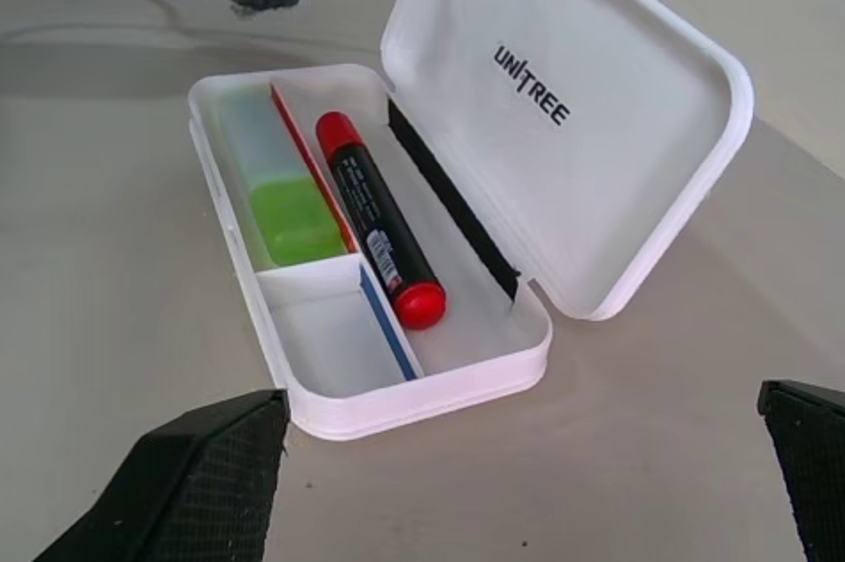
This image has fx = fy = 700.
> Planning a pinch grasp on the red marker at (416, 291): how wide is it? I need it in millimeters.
17 millimeters.
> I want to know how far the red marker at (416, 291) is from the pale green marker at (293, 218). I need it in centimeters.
6 centimeters.
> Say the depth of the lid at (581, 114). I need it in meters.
0.22 meters.
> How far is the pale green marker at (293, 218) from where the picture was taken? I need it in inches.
10 inches.
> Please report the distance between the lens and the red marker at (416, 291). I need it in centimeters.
22 centimeters.
